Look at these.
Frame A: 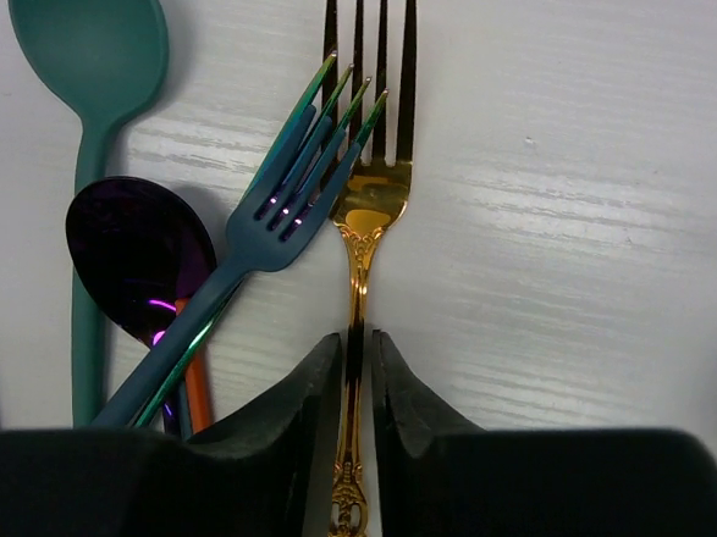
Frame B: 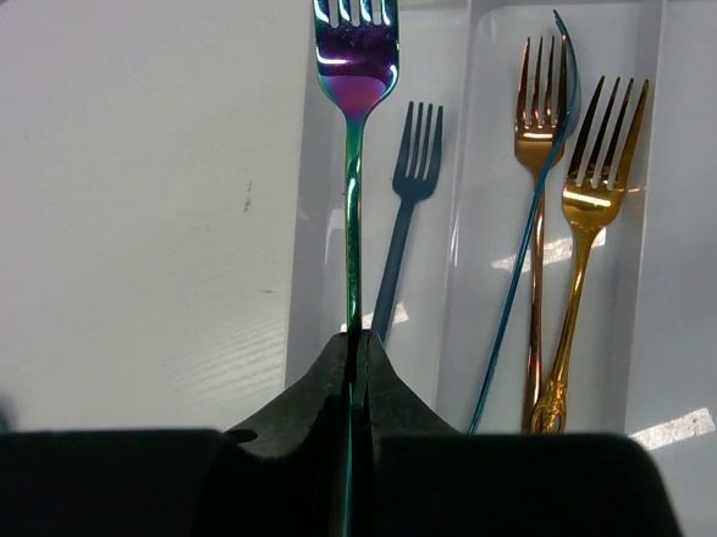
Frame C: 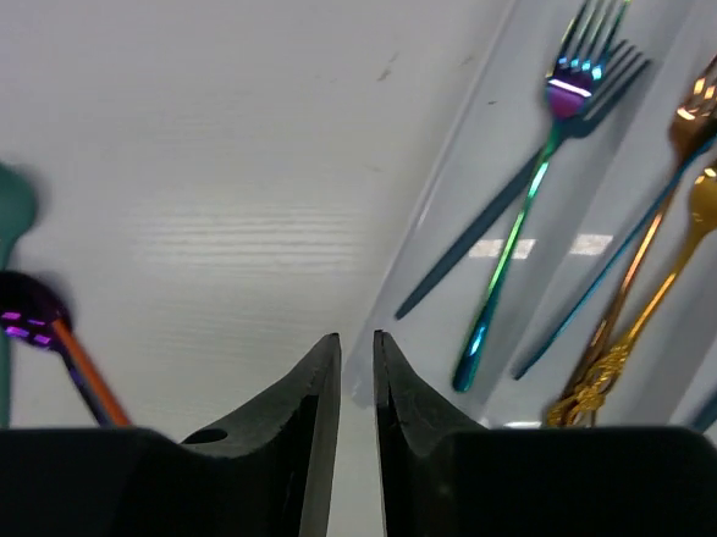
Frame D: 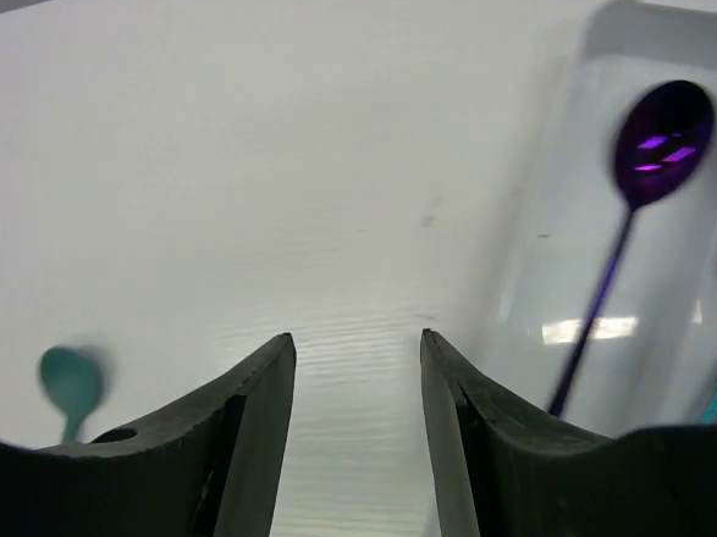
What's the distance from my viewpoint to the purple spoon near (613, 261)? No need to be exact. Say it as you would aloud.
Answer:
Two hundred twenty-seven millimetres
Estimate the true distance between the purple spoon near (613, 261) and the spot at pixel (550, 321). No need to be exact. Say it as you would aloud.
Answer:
Forty-one millimetres
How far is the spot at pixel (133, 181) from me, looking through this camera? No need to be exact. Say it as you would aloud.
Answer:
Three hundred twenty-three millimetres
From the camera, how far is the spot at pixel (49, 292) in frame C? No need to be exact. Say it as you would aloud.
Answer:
Two hundred seventy-seven millimetres
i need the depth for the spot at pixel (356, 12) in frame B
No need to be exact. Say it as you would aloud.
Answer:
One hundred twenty-eight millimetres
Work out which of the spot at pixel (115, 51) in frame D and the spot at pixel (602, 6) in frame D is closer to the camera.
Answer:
The spot at pixel (602, 6) in frame D
